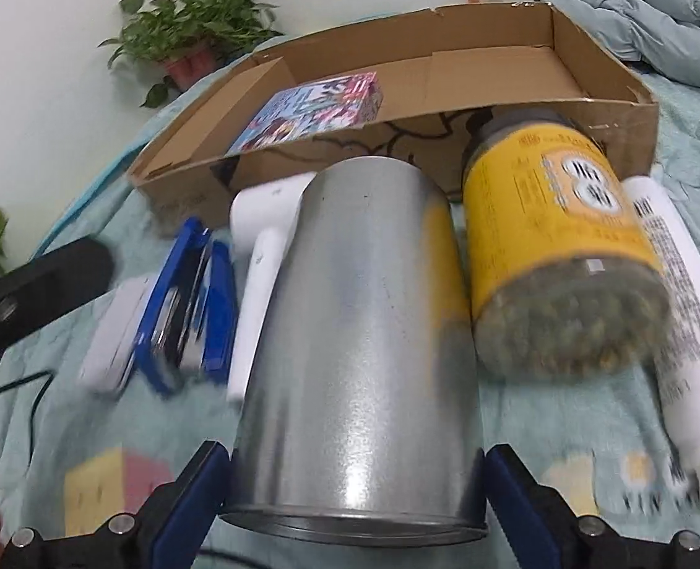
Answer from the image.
Farther one, the shallow brown cardboard tray at <619, 117> or the yellow-labelled jar at <557, 241>? Tell me briefly.
Probably the shallow brown cardboard tray.
What's farther from the viewpoint: the surface at <41, 217> or the plain silver metal can at <353, 334>? Tell me briefly.
The surface at <41, 217>.
Quick one: depth of the cardboard box at <575, 117>? Answer in a sentence.
I'd say 0.165 meters.
what's the real distance the plain silver metal can at <353, 334> to the yellow-labelled jar at <557, 241>
Tell me briefly.
Around 0.069 meters, point to point.
So is the surface at <324, 49> further from the camera than 1 meter, would you say? Yes or no?
no
Is it the surface at <347, 208> or the surface at <354, 284> that's closer to the camera? Answer in a sentence.
That's the surface at <354, 284>.
